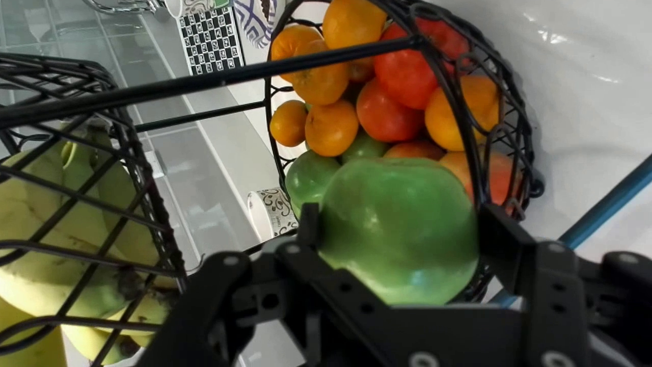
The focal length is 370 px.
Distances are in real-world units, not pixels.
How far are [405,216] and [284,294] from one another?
0.190 feet

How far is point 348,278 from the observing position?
9.8 centimetres

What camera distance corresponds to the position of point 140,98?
161 millimetres

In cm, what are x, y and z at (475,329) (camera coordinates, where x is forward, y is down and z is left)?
(8.9, 3.4, -3.5)

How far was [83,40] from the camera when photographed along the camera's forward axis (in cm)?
102.2

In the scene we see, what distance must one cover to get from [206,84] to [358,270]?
108 millimetres

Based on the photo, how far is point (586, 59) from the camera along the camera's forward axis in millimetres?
237

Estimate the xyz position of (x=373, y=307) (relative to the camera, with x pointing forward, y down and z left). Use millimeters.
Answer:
(87, 29, -10)

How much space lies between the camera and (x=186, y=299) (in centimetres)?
9.6

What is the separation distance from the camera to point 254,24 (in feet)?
1.991

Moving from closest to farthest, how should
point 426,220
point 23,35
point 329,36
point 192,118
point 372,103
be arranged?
point 426,220, point 329,36, point 372,103, point 192,118, point 23,35

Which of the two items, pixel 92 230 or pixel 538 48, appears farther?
pixel 538 48

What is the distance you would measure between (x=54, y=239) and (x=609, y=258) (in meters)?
0.201

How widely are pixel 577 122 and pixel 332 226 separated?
0.656 feet

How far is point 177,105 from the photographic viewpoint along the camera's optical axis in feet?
2.758

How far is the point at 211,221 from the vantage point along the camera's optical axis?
704 millimetres

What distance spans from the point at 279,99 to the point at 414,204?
378 mm

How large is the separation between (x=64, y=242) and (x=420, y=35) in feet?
0.667

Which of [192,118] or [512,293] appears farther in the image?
[192,118]

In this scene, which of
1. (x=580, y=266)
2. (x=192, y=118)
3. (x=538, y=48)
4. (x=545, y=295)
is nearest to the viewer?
(x=545, y=295)

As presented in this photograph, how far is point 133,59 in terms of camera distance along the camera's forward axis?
3.305 feet

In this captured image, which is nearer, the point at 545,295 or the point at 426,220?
the point at 545,295

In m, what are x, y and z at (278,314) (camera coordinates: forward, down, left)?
(0.119, 0.041, 0.016)
